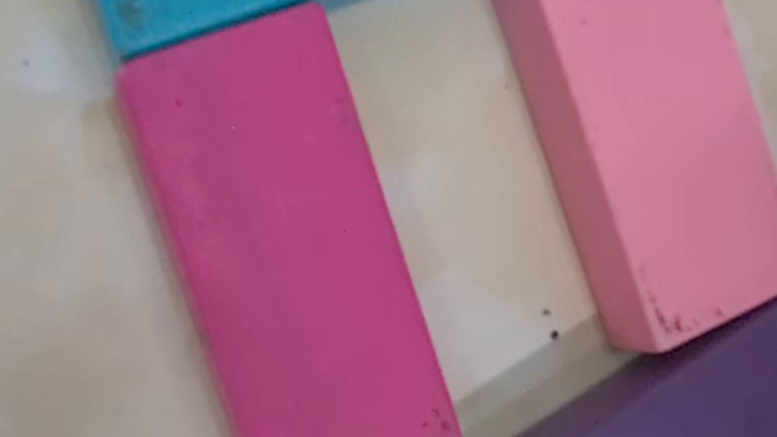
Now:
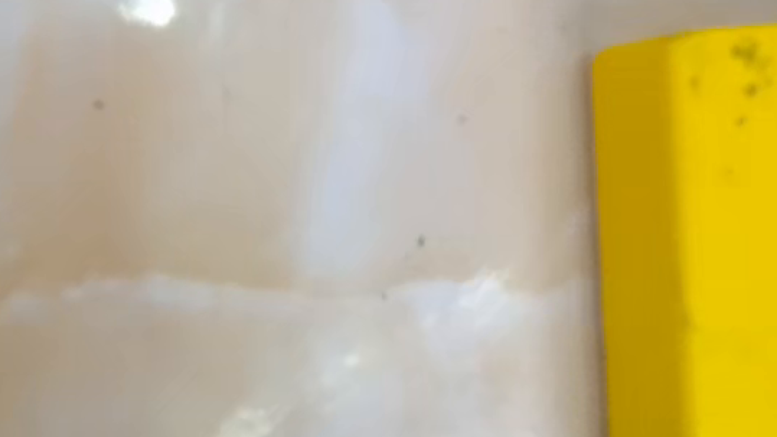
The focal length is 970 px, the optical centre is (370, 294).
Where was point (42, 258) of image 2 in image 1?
out of view
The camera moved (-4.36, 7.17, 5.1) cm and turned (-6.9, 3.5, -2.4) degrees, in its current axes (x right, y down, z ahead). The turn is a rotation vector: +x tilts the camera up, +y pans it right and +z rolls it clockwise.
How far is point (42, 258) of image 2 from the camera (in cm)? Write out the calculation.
Match in image 1: out of view, so can't triangulate
Estimated depth ≈ 8.3 cm
